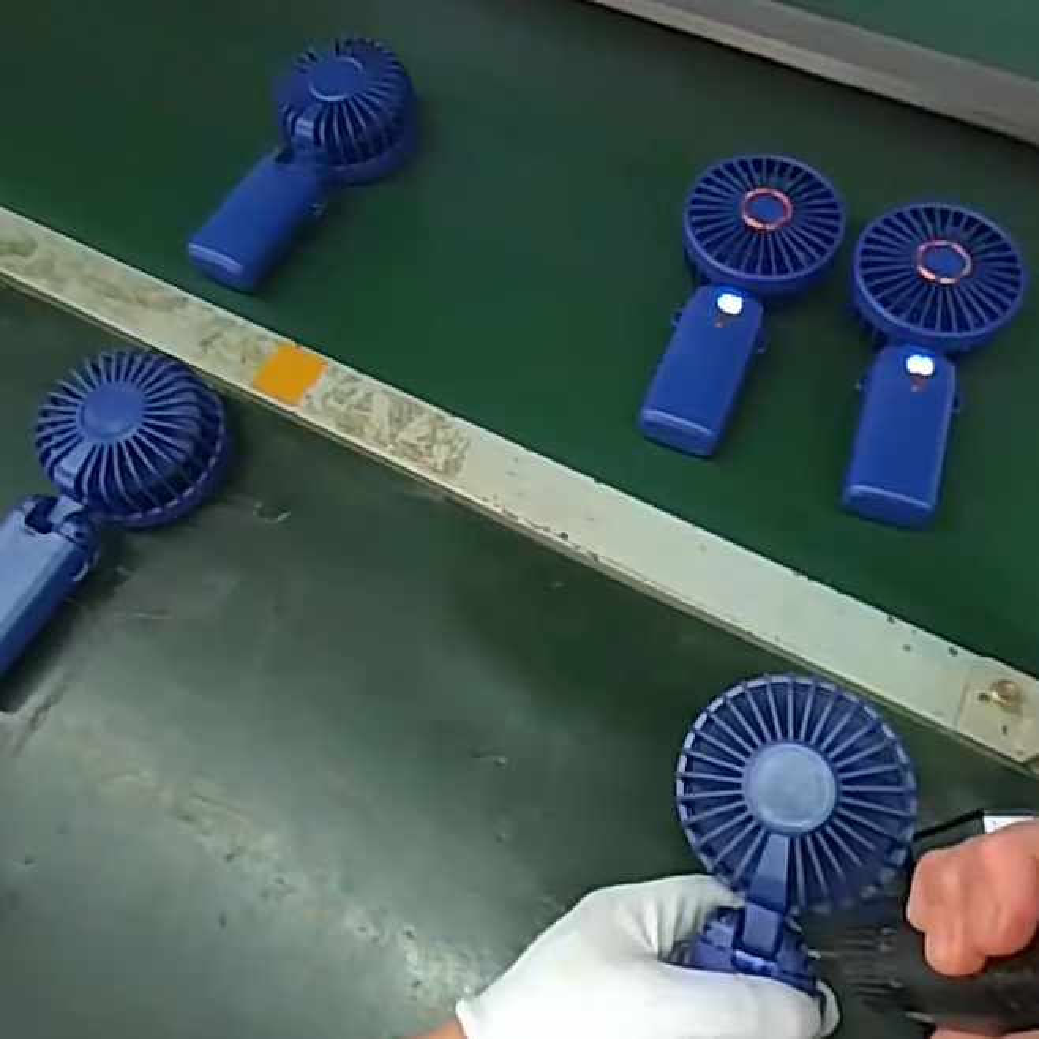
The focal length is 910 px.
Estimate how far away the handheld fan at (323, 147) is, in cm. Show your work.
Opposite edges: (384, 45), (246, 293)
Physical size ≈ 17.1 cm
Size in pixels = √((384 - 246)² + (293 - 45)²) = 284 px
Distance from the camera = focal length × physical size / size in pixels = 910 × 17.1 / 284 = 54.8 cm
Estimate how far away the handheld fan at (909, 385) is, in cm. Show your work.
Opposite edges: (969, 208), (843, 505)
Physical size ≈ 17.1 cm
Size in pixels = √((969 - 843)² + (505 - 208)²) = 323 px
Distance from the camera = focal length × physical size / size in pixels = 910 × 17.1 / 323 = 48.2 cm
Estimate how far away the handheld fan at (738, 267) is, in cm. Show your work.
Opposite edges: (809, 165), (645, 436)
Physical size ≈ 17.4 cm
Size in pixels = √((809 - 645)² + (436 - 165)²) = 317 px
Distance from the camera = focal length × physical size / size in pixels = 910 × 17.4 / 317 = 49.9 cm
